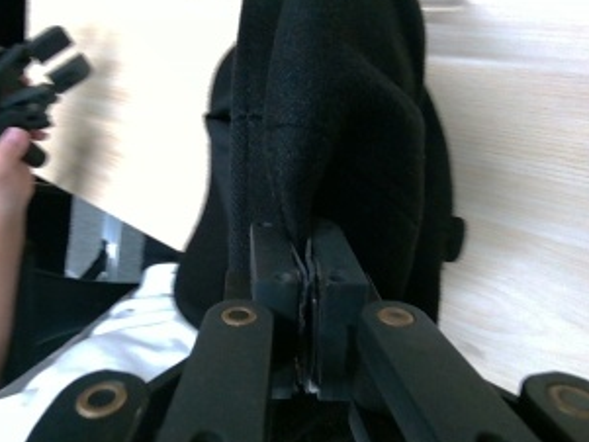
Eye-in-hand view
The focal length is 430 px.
The spot at x=38, y=67 sits forty-eight centimetres from the camera.
The distance between the lens and the spot at x=167, y=317 is forty-five centimetres.
Given the spot at x=255, y=331 and the spot at x=507, y=300, the farther one from the lens is the spot at x=507, y=300.
The direct distance between the spot at x=167, y=317 and the spot at x=85, y=22 works out to thirty-five centimetres.
The distance from the camera to the spot at x=141, y=100 comes out to forty-two centimetres.
The camera is separated from the spot at x=327, y=85 by ten centimetres.
The spot at x=85, y=22 lies at roughly forty-six centimetres from the camera.
As the crow flies, the spot at x=507, y=300 to the spot at x=327, y=85 is twenty-one centimetres.
